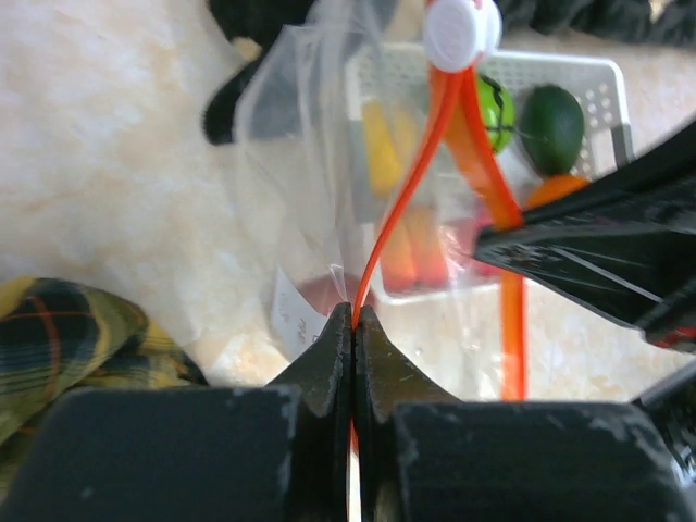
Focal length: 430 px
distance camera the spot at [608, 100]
17 in.
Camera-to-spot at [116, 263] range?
13 in.
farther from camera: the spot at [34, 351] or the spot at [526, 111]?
The spot at [526, 111].
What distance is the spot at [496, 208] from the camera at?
7 in.
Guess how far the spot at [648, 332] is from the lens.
7 in.
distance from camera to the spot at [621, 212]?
6 in.
